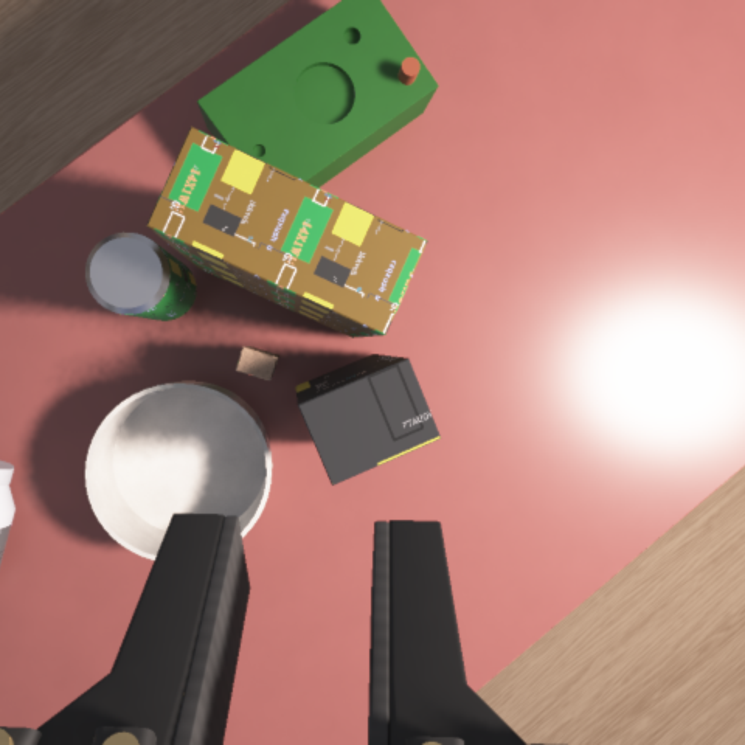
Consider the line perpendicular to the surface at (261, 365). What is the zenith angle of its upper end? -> 0°.
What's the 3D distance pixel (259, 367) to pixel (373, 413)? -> 112 mm.
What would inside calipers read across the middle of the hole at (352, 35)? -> 13 mm.
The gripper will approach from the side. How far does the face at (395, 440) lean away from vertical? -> 90°.
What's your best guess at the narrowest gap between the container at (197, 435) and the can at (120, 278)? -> 50 mm.
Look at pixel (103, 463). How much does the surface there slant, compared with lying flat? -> 88°.
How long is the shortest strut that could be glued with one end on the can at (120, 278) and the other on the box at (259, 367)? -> 58 mm.
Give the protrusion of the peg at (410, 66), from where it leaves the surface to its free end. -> 18 mm.
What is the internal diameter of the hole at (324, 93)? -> 47 mm.
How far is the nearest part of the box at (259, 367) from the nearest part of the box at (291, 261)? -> 39 mm.
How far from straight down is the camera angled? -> 7°.
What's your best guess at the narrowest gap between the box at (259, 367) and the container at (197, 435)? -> 23 mm.
